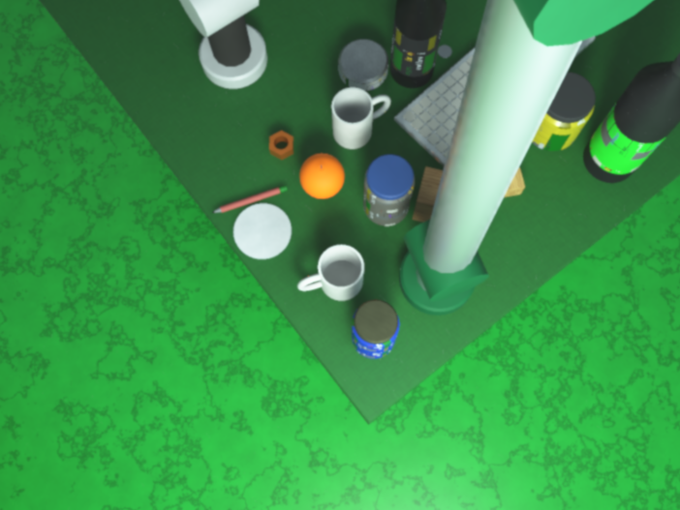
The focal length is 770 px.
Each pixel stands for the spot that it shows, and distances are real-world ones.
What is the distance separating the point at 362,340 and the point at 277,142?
0.40 m

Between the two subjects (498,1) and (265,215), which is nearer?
(498,1)

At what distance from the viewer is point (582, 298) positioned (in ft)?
6.09

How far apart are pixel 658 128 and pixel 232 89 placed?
2.249ft

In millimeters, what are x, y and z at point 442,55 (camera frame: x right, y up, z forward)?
(177, 347, 1338)

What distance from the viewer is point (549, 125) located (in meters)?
1.21

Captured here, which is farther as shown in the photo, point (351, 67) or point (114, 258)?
point (114, 258)

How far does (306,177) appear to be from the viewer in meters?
1.22

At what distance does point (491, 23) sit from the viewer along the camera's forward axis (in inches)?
20.07

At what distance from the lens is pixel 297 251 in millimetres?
1244

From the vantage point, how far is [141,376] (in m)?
1.82

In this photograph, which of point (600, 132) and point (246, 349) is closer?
point (600, 132)

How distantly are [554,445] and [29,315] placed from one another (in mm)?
1280

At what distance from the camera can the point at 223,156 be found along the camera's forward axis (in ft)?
4.24

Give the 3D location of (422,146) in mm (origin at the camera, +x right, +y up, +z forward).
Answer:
(139, 182, 1289)

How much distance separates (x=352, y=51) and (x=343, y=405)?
0.85 metres

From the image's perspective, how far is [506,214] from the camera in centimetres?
125.7
